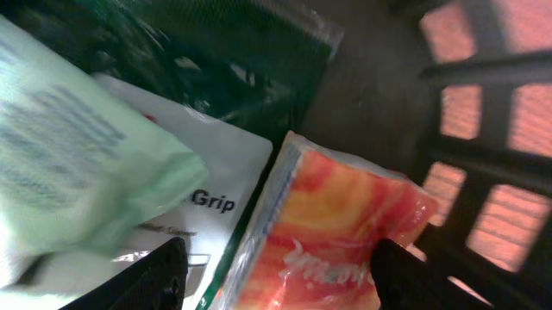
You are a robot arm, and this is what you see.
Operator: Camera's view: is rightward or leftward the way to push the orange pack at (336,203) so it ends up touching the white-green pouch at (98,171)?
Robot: Leftward.
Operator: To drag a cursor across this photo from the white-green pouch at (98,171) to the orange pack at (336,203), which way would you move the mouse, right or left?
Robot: Right.
